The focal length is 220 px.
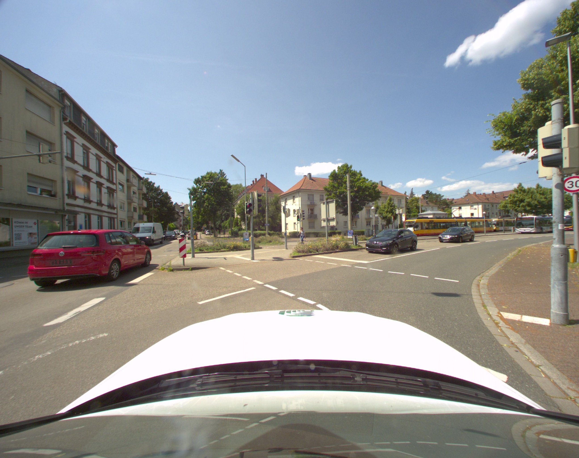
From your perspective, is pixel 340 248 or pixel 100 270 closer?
pixel 100 270

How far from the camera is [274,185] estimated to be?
62.8m

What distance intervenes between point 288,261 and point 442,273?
598cm

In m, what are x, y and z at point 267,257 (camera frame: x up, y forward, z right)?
(-1.55, 11.43, -1.40)

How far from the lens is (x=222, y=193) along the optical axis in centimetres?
4324

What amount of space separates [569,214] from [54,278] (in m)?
23.9

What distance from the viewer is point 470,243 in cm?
1928

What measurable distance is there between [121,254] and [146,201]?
51.8 metres

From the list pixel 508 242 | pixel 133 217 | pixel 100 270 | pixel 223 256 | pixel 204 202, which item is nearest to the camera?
pixel 100 270

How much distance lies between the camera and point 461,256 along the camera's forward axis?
1101 cm

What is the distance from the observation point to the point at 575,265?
7.24 m

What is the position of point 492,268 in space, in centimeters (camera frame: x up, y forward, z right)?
(-141, 759, 695)

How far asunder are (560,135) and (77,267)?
9757 millimetres

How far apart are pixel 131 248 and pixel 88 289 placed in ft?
7.99

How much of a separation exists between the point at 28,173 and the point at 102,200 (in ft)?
38.8

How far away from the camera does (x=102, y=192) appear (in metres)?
26.3

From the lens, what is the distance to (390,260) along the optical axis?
394 inches

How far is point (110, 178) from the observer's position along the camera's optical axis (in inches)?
1150

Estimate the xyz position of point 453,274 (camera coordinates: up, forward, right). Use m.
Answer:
(-1.46, 6.87, 5.06)

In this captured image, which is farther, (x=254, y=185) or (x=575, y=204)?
(x=254, y=185)

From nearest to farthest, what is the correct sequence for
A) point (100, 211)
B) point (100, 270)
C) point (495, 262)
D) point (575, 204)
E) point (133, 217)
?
point (100, 270) → point (495, 262) → point (575, 204) → point (100, 211) → point (133, 217)

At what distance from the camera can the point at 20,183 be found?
1467cm

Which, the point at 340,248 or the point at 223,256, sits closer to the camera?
the point at 223,256
